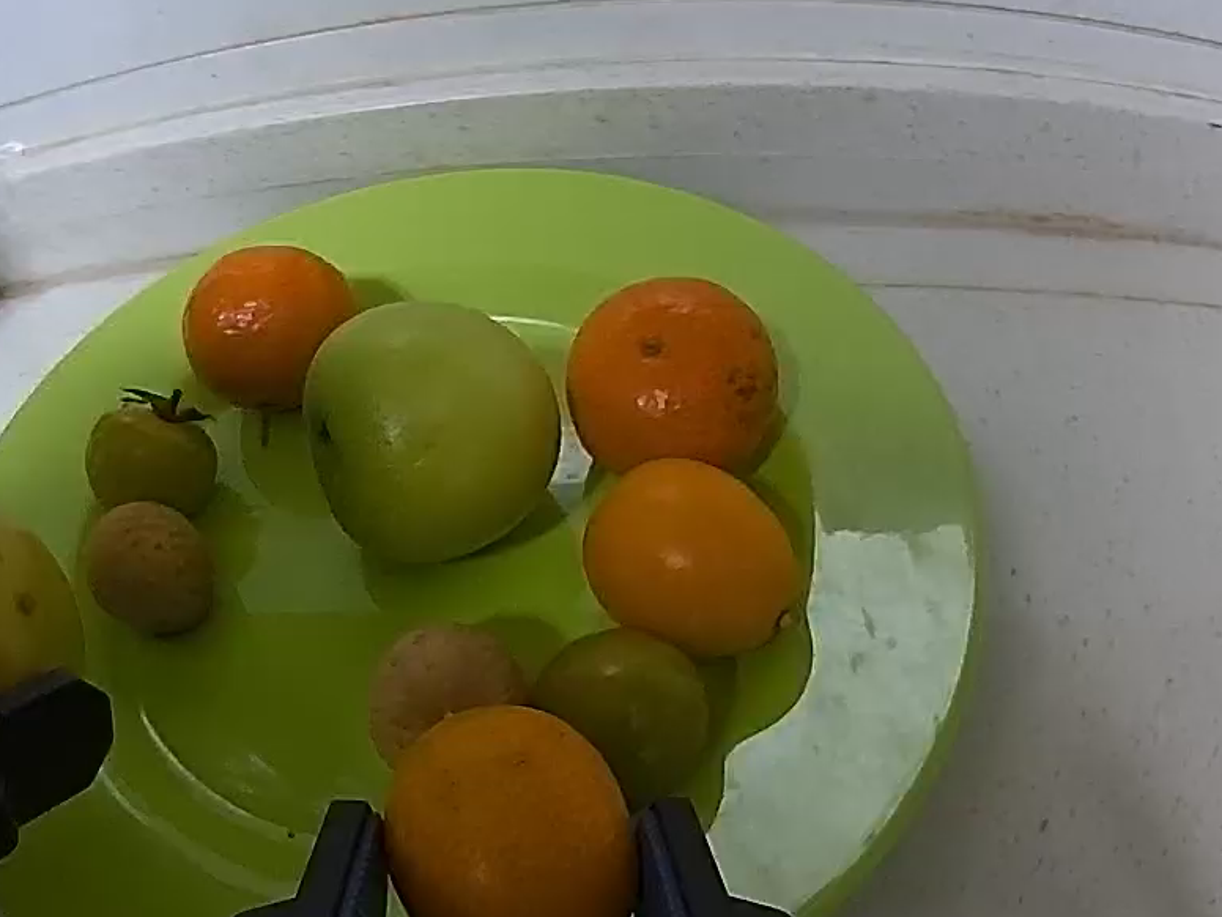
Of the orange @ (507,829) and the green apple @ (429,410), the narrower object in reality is the orange.
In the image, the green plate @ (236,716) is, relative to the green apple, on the left.
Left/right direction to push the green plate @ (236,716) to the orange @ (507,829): right.
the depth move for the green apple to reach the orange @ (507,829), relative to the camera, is closer
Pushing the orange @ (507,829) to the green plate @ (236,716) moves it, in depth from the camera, farther
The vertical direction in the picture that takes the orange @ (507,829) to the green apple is up.
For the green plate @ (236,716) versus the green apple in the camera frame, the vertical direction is down.
